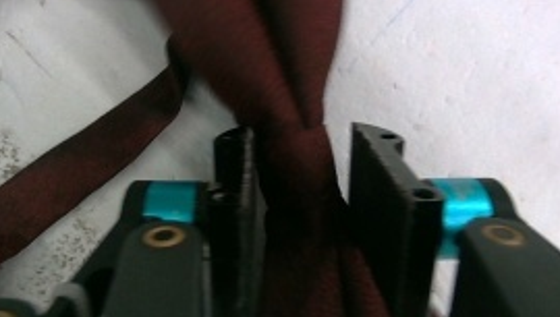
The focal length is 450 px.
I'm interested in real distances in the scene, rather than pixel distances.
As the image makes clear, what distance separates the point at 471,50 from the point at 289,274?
0.268 ft

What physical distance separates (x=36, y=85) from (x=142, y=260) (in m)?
0.07

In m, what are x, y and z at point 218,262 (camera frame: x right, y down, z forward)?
(-0.010, 0.016, 0.072)

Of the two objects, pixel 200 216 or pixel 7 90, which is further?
pixel 7 90

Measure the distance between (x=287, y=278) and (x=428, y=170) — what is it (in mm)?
53

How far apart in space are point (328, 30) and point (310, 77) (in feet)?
0.04

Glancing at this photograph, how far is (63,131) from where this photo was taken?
0.10 m

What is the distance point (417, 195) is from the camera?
0.07m

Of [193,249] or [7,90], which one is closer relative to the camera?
[193,249]

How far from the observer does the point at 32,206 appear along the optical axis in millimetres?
99

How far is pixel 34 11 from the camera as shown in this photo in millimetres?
104

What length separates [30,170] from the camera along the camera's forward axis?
0.329ft

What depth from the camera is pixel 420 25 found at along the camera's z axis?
124mm

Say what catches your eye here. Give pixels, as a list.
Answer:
- bow tie (254, 13)

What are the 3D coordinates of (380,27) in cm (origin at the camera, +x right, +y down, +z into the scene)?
(2.7, -3.5, 12.2)

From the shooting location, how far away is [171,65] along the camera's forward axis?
0.356 feet

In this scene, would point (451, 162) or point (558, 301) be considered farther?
point (451, 162)

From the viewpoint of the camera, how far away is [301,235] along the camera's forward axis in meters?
0.09
